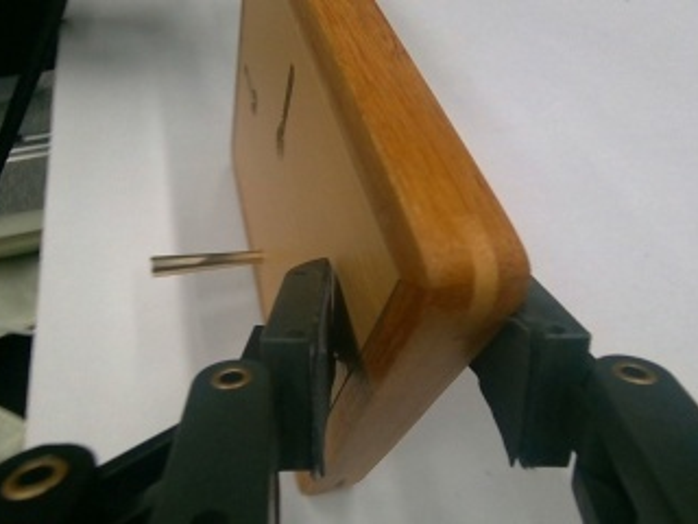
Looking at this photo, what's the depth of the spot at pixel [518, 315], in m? Somewhere near 0.076 m.
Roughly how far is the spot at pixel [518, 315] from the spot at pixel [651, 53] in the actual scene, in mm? Close to 332 mm.
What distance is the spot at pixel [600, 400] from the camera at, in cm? The camera is 6.3 cm from the spot at pixel [600, 400].
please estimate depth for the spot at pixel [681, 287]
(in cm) Estimated at 20.6 cm.
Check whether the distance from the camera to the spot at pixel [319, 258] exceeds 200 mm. No
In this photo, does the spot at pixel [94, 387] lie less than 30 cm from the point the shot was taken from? Yes
